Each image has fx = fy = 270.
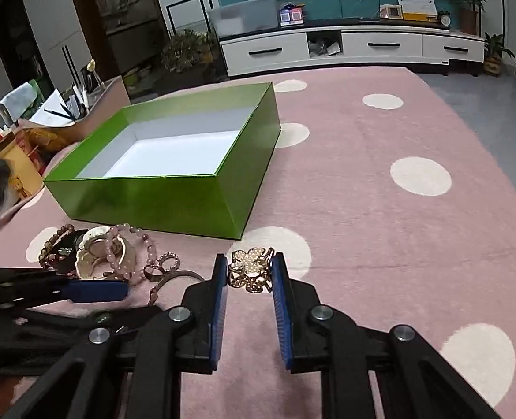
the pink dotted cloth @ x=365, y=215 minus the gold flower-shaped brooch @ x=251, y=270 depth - 114 mm
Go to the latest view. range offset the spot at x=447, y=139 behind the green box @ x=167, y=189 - 73 mm
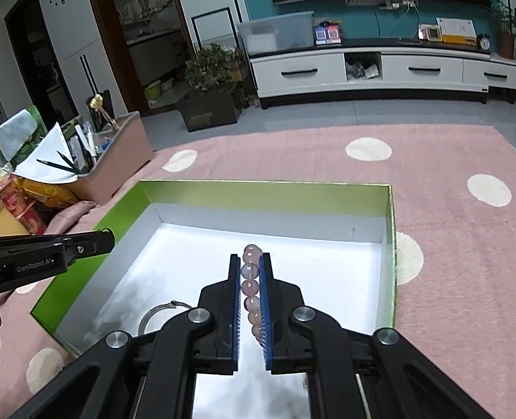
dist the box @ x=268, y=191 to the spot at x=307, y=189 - 37 mm
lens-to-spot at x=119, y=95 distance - 2258 mm
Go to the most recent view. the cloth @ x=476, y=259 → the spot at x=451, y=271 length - 35 mm
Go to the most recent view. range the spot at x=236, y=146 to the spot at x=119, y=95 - 2447 mm
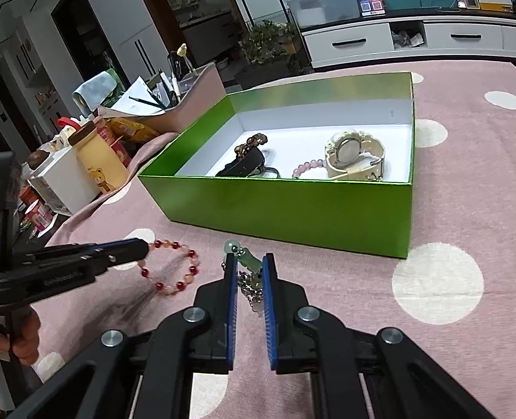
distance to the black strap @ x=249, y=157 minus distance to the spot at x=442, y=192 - 100 mm
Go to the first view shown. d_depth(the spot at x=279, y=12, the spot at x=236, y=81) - 932 mm
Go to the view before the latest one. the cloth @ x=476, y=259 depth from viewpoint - 202 mm
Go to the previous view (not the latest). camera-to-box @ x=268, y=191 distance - 249 mm
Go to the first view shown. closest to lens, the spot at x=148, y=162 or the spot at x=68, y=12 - The spot at x=148, y=162
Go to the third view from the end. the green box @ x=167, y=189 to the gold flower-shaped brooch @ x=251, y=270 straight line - 129 mm
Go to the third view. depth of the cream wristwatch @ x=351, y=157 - 275 mm
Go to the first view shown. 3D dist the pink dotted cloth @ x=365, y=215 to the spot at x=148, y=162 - 317 mm
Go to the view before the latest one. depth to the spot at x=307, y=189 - 233 mm
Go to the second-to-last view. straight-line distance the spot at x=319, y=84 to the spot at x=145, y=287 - 1655 mm
